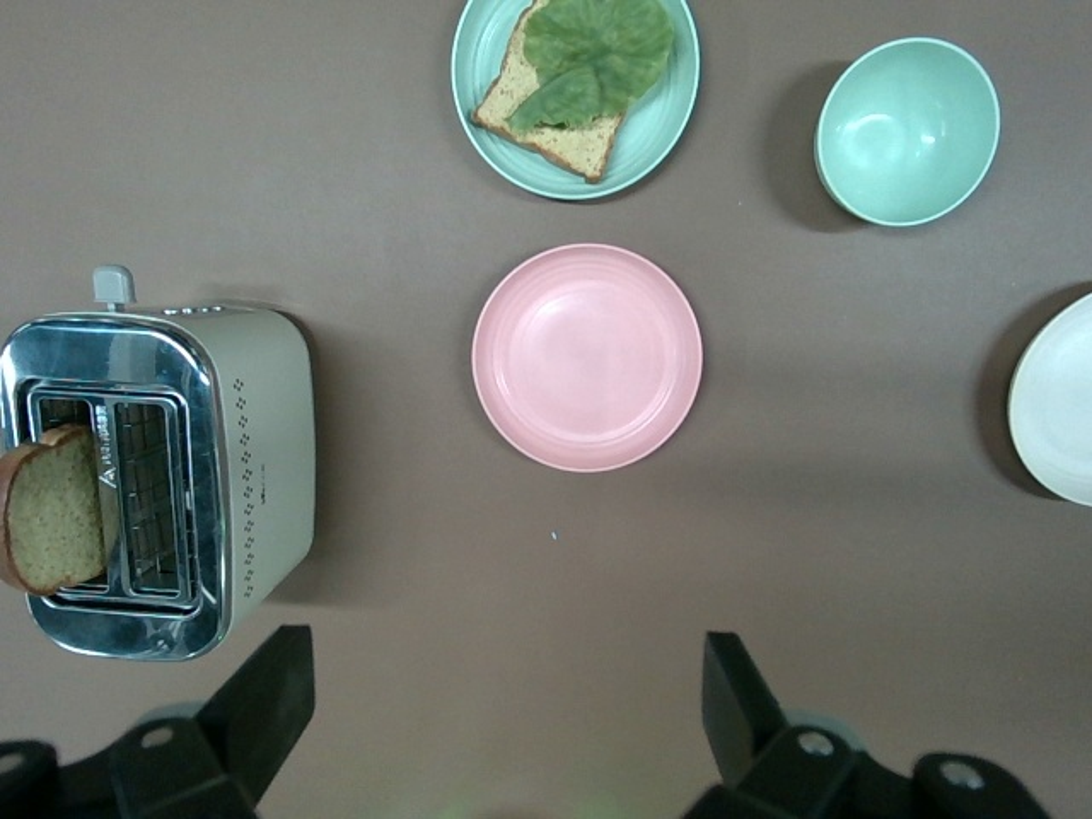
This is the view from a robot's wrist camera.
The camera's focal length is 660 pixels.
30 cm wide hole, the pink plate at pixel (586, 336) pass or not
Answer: Yep
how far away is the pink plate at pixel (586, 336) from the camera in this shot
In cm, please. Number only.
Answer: 58.8
